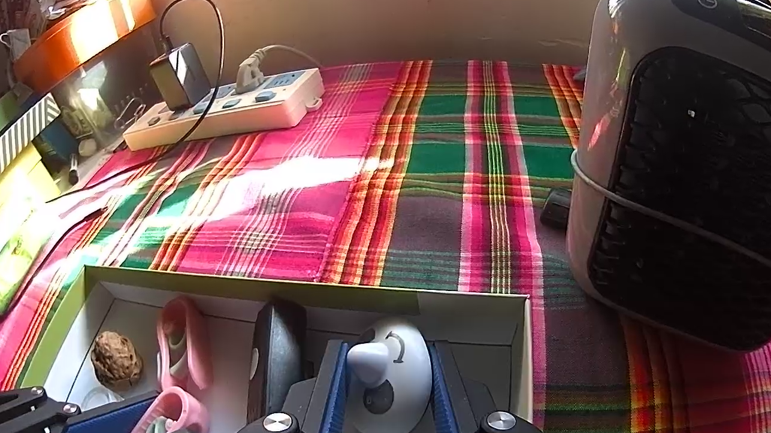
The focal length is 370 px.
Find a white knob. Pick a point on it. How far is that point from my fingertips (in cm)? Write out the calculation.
Where the fingertips would meet: at (387, 360), depth ≈ 12.9 cm
White knob: at (368, 360), depth ≈ 10.9 cm
Ahead = object depth - fingertip depth = 10.9 - 12.9 = -2.0 cm
Right of the fingertips ≈ -0.6 cm
Down from the fingertips ≈ -0.6 cm
Straight-line distance = sqrt(ahead^2 + right^2 + down^2) = sqrt((-2.0)^2 + (-0.6)^2 + (-0.6)^2) = 2.2 cm
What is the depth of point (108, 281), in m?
0.18
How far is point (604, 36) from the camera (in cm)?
8.0
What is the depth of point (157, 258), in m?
0.21
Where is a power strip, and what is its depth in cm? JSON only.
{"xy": [278, 104], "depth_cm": 28.0}
